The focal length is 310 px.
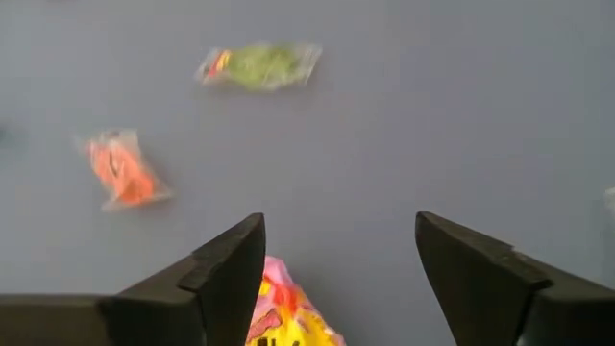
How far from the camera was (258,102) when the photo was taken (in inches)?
7.71

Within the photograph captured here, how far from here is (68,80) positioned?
24.0 centimetres

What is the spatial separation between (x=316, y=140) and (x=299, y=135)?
0.037 feet

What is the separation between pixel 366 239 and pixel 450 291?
6.8 centimetres

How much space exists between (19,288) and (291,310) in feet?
0.54

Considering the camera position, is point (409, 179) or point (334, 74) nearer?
point (409, 179)

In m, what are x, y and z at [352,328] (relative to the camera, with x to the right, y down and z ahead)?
(0.019, 0.068, 0.138)

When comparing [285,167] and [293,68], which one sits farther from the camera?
[293,68]

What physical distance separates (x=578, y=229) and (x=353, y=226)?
9.9 cm

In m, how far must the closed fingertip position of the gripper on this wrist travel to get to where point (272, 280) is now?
0.05

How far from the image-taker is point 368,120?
176 mm

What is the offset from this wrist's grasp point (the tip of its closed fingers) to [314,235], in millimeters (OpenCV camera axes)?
(-8, 11, 47)

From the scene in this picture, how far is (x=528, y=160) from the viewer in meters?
0.15

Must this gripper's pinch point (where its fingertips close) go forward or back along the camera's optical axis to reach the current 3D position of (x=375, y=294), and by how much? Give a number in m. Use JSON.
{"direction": "forward", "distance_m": 0.032}

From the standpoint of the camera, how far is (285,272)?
142 millimetres

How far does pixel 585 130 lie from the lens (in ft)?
0.49

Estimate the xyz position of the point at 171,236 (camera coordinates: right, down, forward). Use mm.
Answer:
(-77, 34, 172)

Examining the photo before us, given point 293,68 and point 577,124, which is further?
point 293,68

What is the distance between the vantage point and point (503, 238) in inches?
5.50

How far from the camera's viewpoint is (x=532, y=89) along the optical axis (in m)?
0.16

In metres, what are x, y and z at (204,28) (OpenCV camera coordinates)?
(-0.080, -0.111, 0.233)

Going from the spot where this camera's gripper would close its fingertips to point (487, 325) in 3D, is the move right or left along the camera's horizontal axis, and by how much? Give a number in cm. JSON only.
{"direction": "right", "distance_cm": 3.0}

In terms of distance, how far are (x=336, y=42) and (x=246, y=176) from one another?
0.10 meters

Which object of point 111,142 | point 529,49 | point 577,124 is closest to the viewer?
point 577,124

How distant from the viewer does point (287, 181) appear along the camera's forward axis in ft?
0.56

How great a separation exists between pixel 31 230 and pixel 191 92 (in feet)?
0.43

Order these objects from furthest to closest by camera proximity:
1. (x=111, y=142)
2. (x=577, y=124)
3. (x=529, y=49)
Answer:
(x=111, y=142)
(x=529, y=49)
(x=577, y=124)
